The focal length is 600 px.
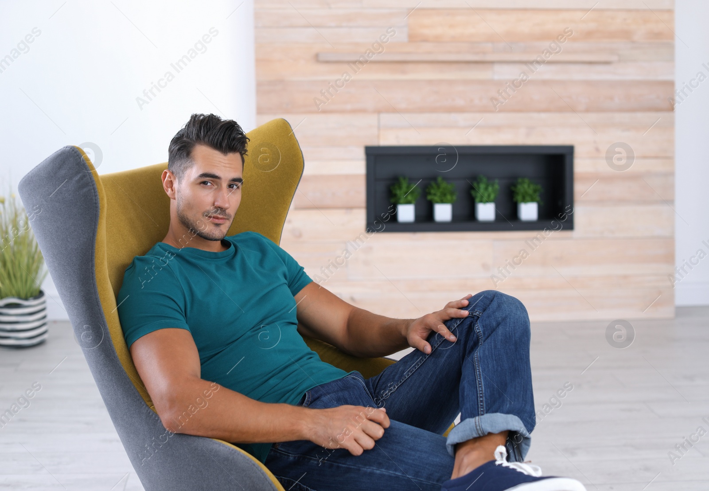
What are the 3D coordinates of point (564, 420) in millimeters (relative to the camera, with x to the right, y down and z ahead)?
(791, 658, 2271)

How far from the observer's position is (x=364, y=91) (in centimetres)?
340

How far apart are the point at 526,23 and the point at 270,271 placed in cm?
261

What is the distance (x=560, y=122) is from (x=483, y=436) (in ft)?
9.20

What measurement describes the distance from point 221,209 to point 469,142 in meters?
2.35

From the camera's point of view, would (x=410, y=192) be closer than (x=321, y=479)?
No

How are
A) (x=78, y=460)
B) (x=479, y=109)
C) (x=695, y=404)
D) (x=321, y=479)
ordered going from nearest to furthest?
(x=321, y=479) → (x=78, y=460) → (x=695, y=404) → (x=479, y=109)

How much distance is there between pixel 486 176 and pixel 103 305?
3001 mm

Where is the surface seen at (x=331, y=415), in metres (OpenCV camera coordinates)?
(-0.04, 0.32, 1.14)

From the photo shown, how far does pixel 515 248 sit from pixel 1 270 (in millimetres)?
2765

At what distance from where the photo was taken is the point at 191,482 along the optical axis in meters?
1.07

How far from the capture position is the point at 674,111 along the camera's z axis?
3684mm

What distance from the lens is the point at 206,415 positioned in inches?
42.1

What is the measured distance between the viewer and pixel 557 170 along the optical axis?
3725mm

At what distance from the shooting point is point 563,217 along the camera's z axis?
141 inches

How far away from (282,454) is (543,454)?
1.17m

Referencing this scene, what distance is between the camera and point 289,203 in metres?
1.75

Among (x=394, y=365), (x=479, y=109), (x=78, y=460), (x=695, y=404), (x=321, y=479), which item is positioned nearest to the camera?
(x=321, y=479)

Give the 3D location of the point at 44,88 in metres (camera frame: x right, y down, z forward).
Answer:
(-1.79, -0.91, 3.49)

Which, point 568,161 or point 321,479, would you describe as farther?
point 568,161

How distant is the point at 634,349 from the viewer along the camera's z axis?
3059 mm

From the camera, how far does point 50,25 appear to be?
3.47 meters
